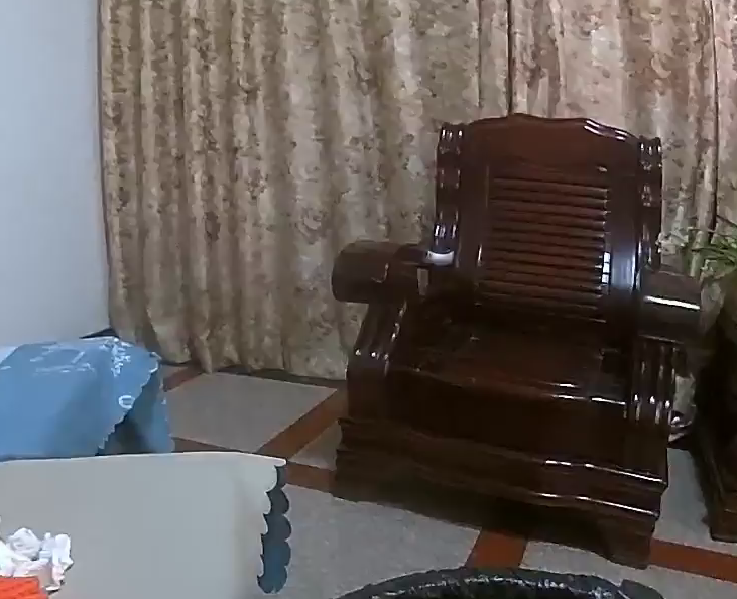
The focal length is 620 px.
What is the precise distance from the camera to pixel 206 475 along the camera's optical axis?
1.985ft

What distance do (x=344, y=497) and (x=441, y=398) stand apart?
1.265 feet

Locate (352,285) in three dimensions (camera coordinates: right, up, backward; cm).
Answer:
(-3.6, 3.1, -143.3)

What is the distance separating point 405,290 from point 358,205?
0.854 meters

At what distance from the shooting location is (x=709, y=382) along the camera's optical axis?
1751mm

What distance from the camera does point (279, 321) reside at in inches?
96.52

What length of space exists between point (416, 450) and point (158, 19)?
2.101 meters

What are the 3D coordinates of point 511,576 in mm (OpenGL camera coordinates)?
(105, -185, -393)

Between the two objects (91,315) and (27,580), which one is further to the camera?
(91,315)

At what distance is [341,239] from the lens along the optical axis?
2.316m

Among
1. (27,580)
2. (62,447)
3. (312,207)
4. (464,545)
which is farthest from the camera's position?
(312,207)

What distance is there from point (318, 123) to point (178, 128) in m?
0.612

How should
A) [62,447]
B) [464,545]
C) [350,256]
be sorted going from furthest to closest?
[350,256], [464,545], [62,447]

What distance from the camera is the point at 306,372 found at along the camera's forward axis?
245.2 centimetres

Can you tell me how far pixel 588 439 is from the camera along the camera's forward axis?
4.106 ft

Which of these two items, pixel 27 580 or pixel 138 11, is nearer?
pixel 27 580

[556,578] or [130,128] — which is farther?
[130,128]

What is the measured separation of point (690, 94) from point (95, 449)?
1936 millimetres

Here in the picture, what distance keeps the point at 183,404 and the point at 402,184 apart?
1119mm

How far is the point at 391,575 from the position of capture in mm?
1188

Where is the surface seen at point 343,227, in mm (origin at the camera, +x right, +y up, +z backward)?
(-88, 270, -2307)

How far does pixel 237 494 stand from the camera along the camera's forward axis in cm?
58.0

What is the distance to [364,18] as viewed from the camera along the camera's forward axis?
2.119 metres
